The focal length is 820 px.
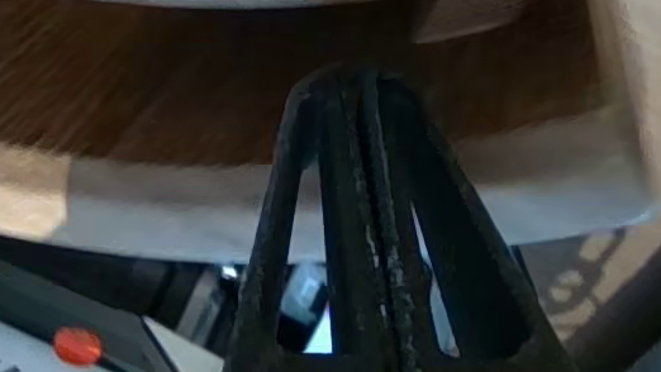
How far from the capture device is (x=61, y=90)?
0.154 m

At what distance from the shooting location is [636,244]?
2.657ft

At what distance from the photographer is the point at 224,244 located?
14.3cm

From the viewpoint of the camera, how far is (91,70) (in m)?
0.156

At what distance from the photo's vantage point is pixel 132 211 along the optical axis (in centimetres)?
14.3

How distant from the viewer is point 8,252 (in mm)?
424

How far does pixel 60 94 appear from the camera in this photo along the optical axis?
0.153 m

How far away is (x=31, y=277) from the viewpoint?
0.395 m
